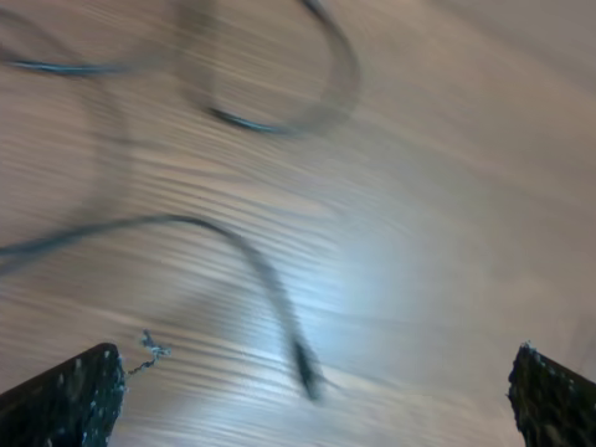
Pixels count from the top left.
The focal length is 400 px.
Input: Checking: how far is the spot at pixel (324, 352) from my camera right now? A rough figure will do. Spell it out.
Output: Thirty-one centimetres
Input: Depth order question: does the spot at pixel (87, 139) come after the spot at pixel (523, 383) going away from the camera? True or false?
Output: True
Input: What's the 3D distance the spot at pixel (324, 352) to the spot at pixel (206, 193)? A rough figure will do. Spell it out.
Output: Fifteen centimetres
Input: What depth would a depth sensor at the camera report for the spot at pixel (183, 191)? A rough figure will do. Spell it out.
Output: Thirty-one centimetres
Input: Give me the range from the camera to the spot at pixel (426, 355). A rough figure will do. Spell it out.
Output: Thirty-three centimetres
